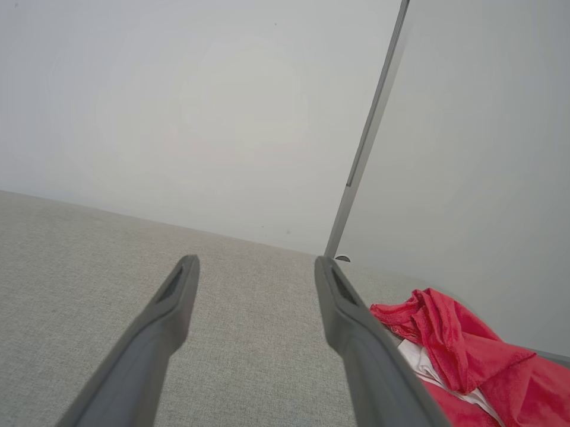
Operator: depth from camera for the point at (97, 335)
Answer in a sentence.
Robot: Seen from the camera, the point at (97, 335) lies at a depth of 24.6 cm.
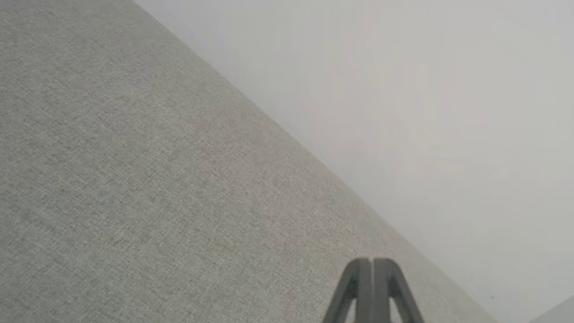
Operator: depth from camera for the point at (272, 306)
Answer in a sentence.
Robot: Seen from the camera, the point at (272, 306) lies at a depth of 27.5 cm.
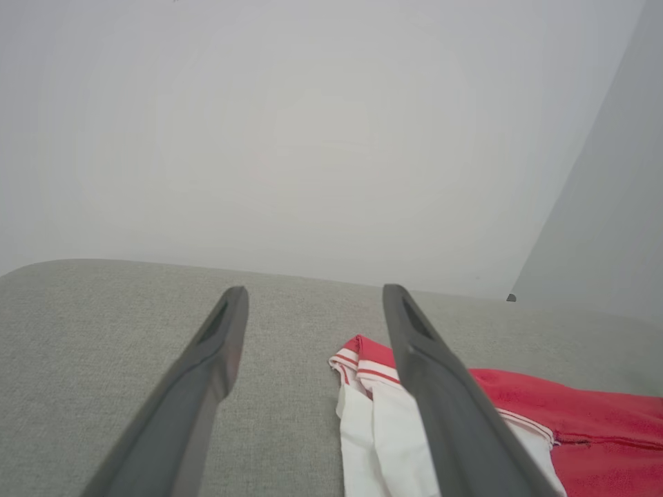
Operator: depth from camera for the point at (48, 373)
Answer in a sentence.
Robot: Seen from the camera, the point at (48, 373) lies at a depth of 26.8 cm.
